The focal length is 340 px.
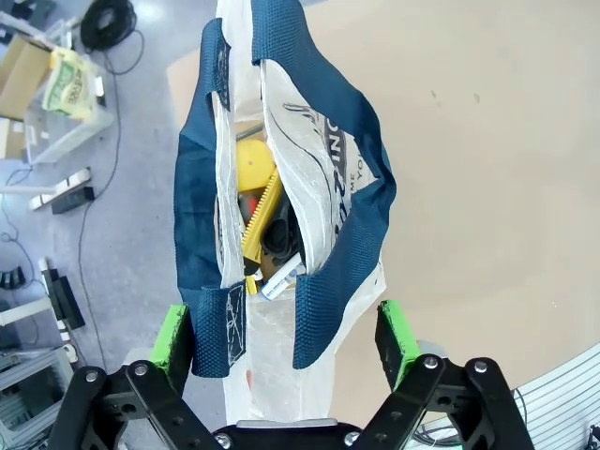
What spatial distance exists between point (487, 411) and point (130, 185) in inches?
62.92

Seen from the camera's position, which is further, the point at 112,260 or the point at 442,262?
the point at 112,260

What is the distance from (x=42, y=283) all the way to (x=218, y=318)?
2136 mm

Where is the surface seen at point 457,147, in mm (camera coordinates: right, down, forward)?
(191, -99, 374)

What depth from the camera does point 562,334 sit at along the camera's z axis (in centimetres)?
37.1

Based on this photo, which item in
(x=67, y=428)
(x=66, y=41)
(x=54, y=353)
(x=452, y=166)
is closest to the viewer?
(x=67, y=428)

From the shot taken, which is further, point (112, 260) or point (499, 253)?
point (112, 260)

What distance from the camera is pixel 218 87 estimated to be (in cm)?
12.4

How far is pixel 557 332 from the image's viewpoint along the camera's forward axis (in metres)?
0.372

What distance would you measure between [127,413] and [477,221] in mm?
405

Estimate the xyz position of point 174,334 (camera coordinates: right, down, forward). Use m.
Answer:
(-0.045, 0.037, 0.112)

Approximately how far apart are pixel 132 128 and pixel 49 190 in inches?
23.66

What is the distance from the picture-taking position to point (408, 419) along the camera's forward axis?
0.248 ft

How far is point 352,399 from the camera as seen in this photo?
42.6cm

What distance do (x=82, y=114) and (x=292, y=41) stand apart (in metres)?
1.513

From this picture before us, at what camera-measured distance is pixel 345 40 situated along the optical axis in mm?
380

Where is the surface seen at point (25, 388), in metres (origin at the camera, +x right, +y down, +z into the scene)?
(-1.555, 0.902, 1.312)

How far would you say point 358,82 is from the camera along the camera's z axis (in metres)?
0.384

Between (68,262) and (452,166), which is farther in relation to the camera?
(68,262)

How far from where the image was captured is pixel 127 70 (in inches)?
53.57

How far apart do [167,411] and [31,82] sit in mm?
1899

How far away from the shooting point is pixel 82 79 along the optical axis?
1146 millimetres

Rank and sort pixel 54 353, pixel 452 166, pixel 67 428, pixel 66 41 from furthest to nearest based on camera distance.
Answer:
1. pixel 54 353
2. pixel 66 41
3. pixel 452 166
4. pixel 67 428
